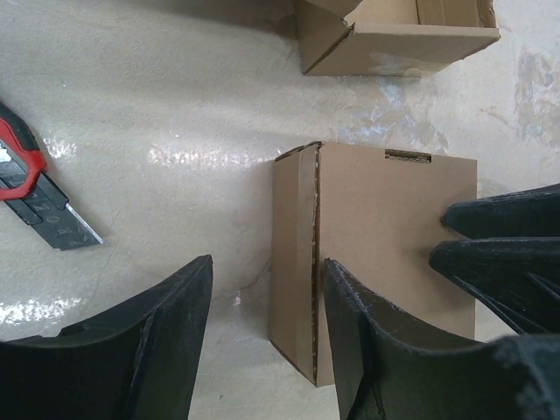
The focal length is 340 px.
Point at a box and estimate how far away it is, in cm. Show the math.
Position in the image: (413, 38)
Endpoints: (299, 38), (499, 38)
Size in pixels = 499 - 299 = 200 px
Actual size ≈ 11.5 cm
Depth = focal length · actual size / size in pixels = 340 · 11.5 / 200 = 19.6 cm
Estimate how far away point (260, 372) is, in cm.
20.4
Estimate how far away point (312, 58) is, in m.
0.199
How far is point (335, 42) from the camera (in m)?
0.174
